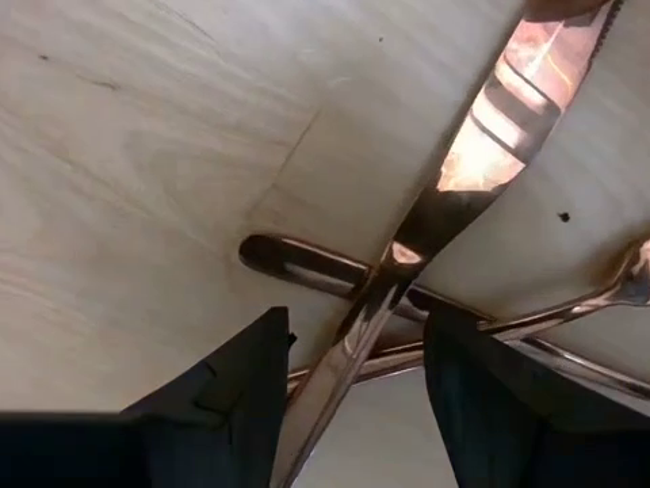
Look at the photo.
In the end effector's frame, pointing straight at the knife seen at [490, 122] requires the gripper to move up.
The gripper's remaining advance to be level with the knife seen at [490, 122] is 0.6 inches.
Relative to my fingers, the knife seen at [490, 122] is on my right.
